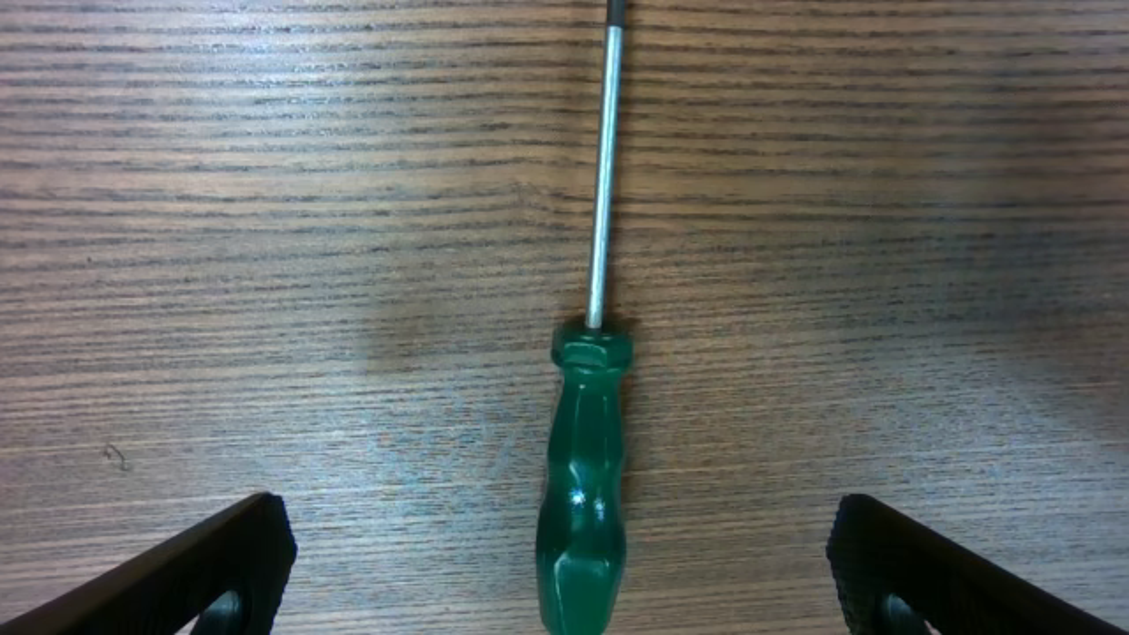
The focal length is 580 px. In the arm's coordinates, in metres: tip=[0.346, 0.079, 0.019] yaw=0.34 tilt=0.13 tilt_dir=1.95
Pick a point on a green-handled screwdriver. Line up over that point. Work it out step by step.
Green-handled screwdriver: pixel (583, 540)
Going straight down, the gripper lands at: (561, 466)
Gap right in the picture ≈ 0.004 m
Gap up in the picture ≈ -0.016 m
Picture right, in the arm's axes = (cos(yaw), sin(yaw)) = (cos(0.34), sin(0.34)) = (0.943, 0.333)
Picture up, in the arm's axes = (-sin(yaw), cos(yaw)) = (-0.333, 0.943)
Move = gap right × picture right + gap up × picture up = 0.004 × (0.943, 0.333) + (-0.016) × (-0.333, 0.943) = (0.009, -0.014) m
Target = tip + move = (0.346, 0.079) + (0.009, -0.014) = (0.355, 0.065) m
Length of the move = √(0.009² + (-0.014)²) = 0.017 m
Lined up before moving (within 0.02 m)? 0.017 < 0.02, so yes
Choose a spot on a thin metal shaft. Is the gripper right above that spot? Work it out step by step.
Thin metal shaft: pixel (613, 44)
Going straight down, the gripper lands at: (561, 466)
Gap right in the picture ≈ 0.008 m
Gap up in the picture ≈ 0.076 m
Picture right, in the arm's axes = (cos(yaw), sin(yaw)) = (cos(0.34), sin(0.34)) = (0.943, 0.333)
Picture up, in the arm's axes = (-sin(yaw), cos(yaw)) = (-0.333, 0.943)
Move = gap right × picture right + gap up × picture up = 0.008 × (0.943, 0.333) + 0.076 × (-0.333, 0.943) = (-0.018, 0.074) m
Target = tip + move = (0.346, 0.079) + (-0.018, 0.074) = (0.328, 0.153) m
Length of the move = √((-0.018)² + 0.074²) = 0.076 m
Lined up (within 0.02 m)? 0.076 ≥ 0.02, so no
